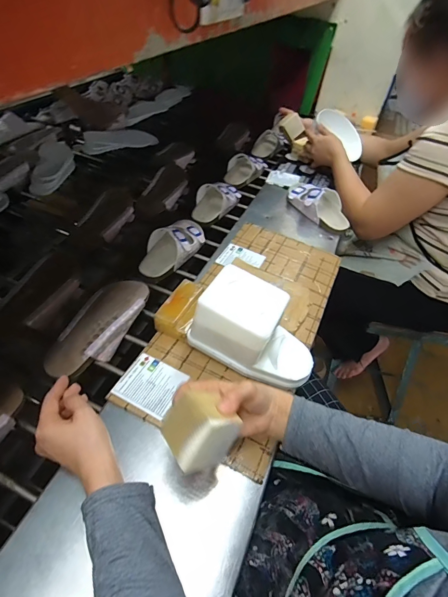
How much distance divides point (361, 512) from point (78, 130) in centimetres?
121.0

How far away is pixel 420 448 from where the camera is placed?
35.7 cm

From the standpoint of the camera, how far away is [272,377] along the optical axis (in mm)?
483

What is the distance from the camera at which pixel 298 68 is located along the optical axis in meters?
1.348

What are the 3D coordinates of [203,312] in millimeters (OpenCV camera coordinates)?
(-28, 19, 444)

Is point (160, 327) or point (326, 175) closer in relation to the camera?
point (160, 327)

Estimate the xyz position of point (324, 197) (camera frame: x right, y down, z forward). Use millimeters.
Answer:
(269, -269, 877)

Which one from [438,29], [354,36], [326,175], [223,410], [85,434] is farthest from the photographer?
[354,36]

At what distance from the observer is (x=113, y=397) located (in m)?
0.456

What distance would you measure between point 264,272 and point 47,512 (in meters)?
0.503

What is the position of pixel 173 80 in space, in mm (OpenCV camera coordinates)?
(-227, -983, 1482)

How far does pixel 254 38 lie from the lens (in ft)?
4.338

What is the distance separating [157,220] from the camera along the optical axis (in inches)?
33.44

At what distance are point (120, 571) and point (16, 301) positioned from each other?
450 mm

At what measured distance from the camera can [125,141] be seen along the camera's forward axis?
3.538ft

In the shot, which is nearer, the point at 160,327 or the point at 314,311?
the point at 160,327

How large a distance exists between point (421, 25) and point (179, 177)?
63.8 centimetres

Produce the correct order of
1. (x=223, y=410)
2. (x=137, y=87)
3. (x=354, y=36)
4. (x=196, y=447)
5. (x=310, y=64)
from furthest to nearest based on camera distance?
(x=137, y=87) > (x=310, y=64) > (x=354, y=36) > (x=223, y=410) > (x=196, y=447)

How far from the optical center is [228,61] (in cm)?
140.7

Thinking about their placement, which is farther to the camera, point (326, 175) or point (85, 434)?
point (326, 175)

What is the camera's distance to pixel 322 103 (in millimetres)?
1371

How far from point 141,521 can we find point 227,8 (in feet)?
1.974

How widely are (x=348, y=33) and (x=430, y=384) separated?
143.5 centimetres
